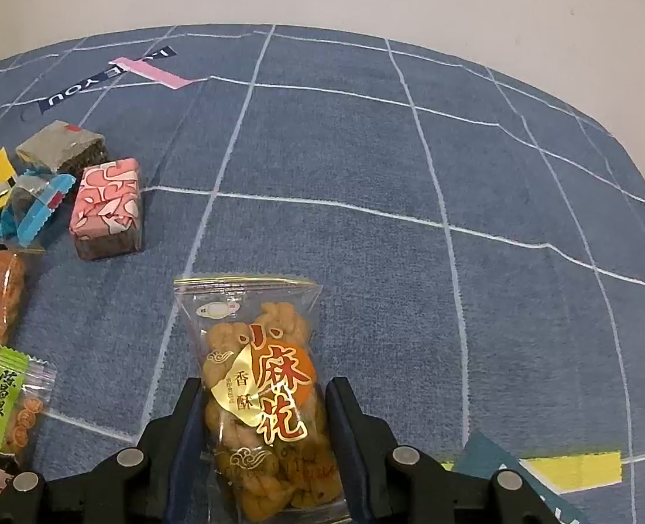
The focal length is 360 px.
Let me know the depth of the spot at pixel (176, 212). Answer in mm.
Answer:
about 170 mm
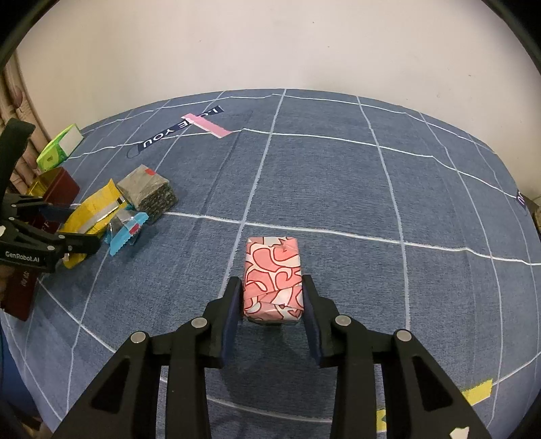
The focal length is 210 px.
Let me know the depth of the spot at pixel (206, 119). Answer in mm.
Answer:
about 262 mm
